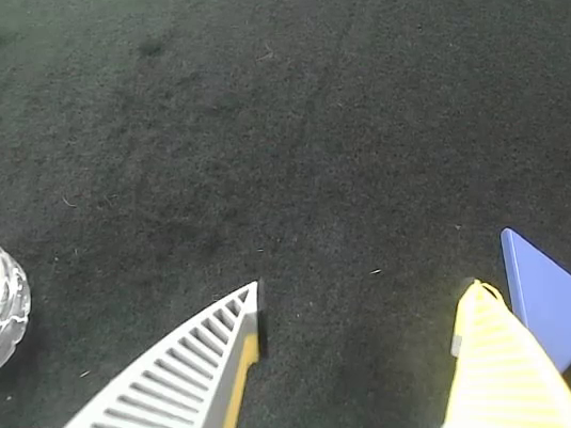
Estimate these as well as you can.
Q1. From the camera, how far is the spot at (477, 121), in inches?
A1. 9.1 in

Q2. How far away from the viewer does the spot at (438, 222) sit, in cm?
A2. 20.2 cm

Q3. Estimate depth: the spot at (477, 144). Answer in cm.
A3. 22.4 cm

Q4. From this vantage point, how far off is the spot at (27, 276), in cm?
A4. 19.7 cm

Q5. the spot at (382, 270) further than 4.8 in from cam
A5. Yep

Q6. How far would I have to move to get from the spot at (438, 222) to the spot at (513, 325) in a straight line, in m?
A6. 0.095 m

